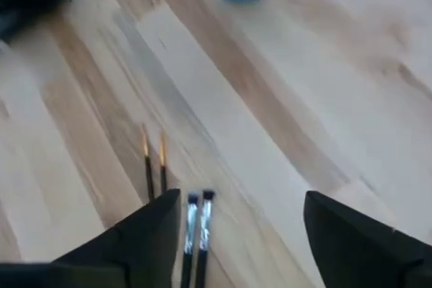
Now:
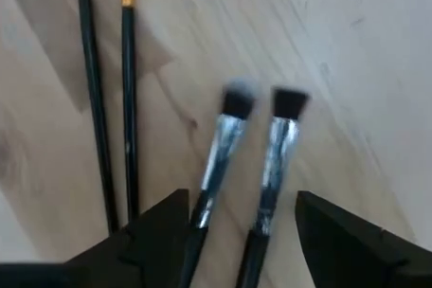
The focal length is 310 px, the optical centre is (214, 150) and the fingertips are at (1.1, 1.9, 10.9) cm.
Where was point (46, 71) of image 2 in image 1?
[132, 190]
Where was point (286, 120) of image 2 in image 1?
[207, 200]
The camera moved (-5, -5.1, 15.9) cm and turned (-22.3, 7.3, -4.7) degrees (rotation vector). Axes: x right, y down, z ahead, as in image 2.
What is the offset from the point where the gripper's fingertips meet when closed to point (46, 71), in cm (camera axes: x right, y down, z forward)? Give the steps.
Same point in image 1: (132, 190)
Lens distortion: small
Corrected for the turn = (132, 190) rotated by (22.3, -7.3, 4.7) degrees = (86, 57)
Disparity in x = 86 - 46 = 40 px
Pixels from centre = 86 - 214 = -128 px
Depth = (focal length * move right - pixels from centre * move ahead) / disparity = (310 * (-5) - (-128) * 15.9) / 40 = (-1550 - (-2035.2)) / 40 = 485.2 / 40 = 12.1 cm
Right of the camera = (x - centre x) * depth / focal length = (46 - 214) * 12.1 / 310 = -6.6 cm
Down from the camera = (y - centre y) * depth / focal length = (71 - 150) * 12.1 / 310 = -3.1 cm
From the fingertips = (right, down, depth) - fingertips = (-6.6, -3.1, 12.1) - (1.1, 1.9, 10.9) = (-7.7, -5.0, 1.2) cm
Between the fingers? no
